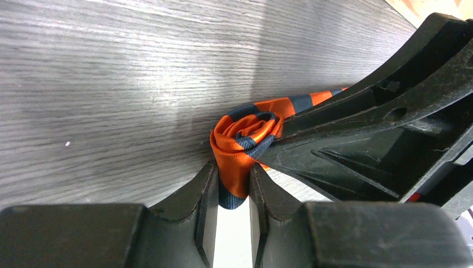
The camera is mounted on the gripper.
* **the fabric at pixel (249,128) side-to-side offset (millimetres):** right: 10
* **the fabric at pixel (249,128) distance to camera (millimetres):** 137
